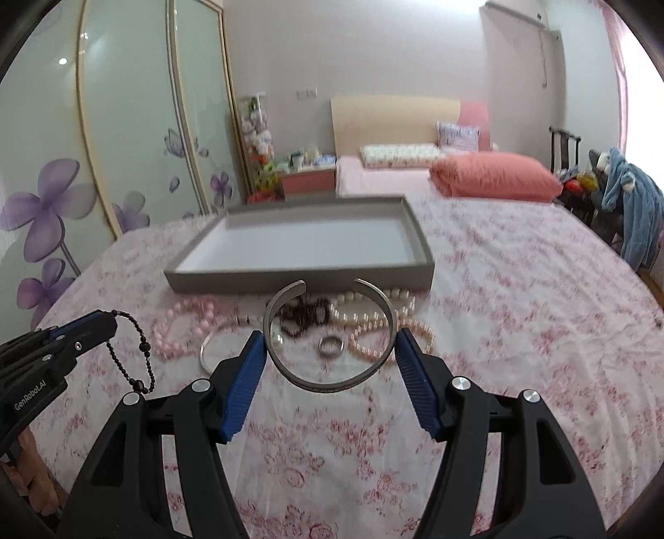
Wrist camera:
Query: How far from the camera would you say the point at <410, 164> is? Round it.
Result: The camera is 68 in from the point at <410, 164>.
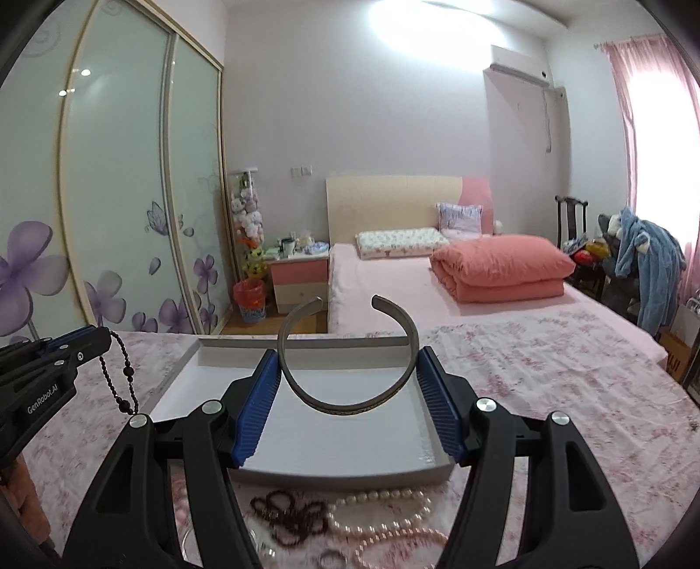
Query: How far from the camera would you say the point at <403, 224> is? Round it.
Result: The camera is 87 in from the point at <403, 224>.
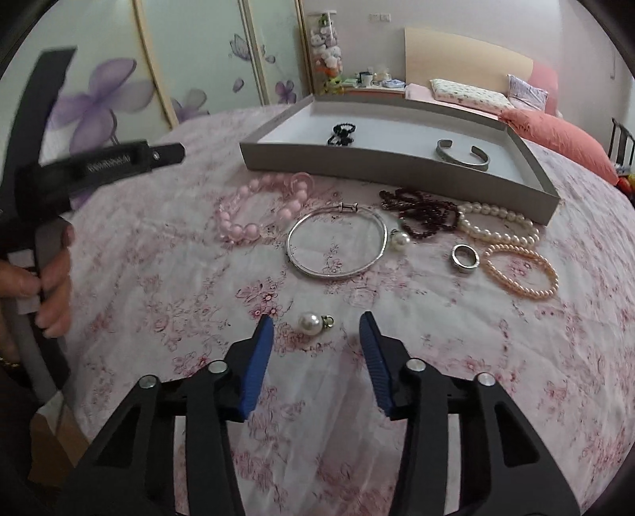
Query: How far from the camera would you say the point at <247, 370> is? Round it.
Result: The camera is 3 in from the point at <247, 370>.
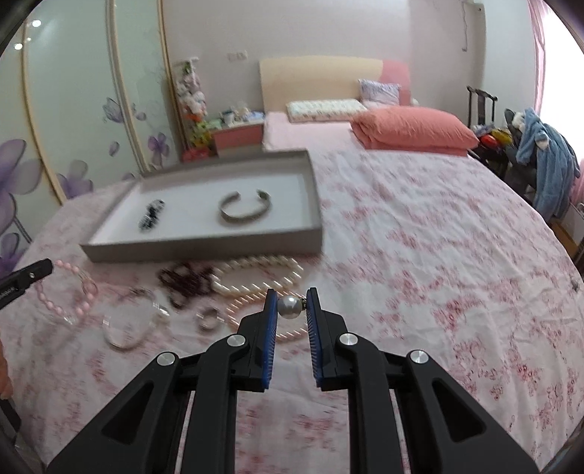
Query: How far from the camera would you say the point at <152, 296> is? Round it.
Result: The camera is 8 in from the point at <152, 296>.
